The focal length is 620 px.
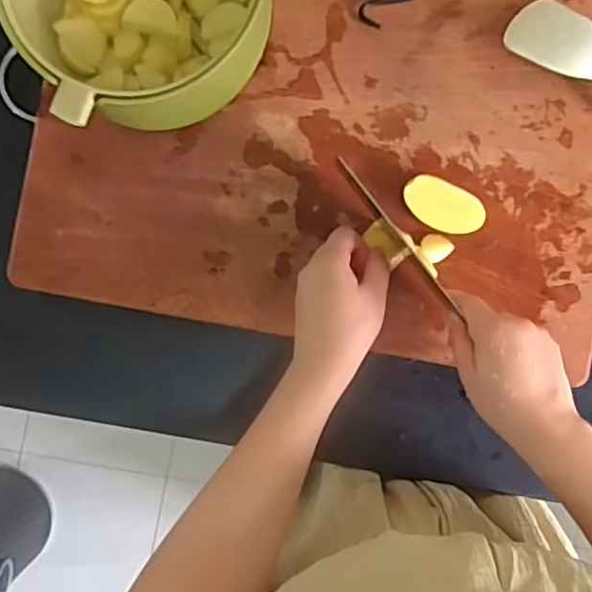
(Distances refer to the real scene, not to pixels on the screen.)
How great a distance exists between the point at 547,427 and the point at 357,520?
15.4cm

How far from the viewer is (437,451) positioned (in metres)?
0.53

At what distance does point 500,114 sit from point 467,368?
234mm

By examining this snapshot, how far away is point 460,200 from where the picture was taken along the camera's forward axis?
1.608 feet

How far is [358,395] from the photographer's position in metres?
0.55

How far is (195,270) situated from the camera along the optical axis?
523mm

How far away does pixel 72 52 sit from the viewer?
19.54 inches

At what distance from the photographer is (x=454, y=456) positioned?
0.53m

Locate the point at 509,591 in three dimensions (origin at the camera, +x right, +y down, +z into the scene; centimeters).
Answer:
(10.1, 13.9, 27.5)

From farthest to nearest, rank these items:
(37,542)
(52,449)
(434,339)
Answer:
(52,449) > (37,542) > (434,339)

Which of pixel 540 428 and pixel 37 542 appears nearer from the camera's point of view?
pixel 540 428

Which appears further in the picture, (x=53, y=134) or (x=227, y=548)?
(x=53, y=134)

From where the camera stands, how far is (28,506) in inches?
45.05

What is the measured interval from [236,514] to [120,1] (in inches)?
15.10

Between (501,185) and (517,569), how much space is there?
331 mm

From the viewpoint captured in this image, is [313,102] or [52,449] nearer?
[313,102]

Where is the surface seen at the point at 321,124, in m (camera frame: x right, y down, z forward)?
(0.024, -0.144, 0.527)

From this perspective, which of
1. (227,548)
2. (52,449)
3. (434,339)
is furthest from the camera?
(52,449)

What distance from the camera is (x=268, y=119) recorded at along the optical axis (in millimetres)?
528

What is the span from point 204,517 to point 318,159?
0.990 ft

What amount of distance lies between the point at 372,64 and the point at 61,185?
0.903ft

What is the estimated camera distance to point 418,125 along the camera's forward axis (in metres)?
0.53

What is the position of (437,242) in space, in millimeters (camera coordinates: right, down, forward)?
(120, -45, 511)
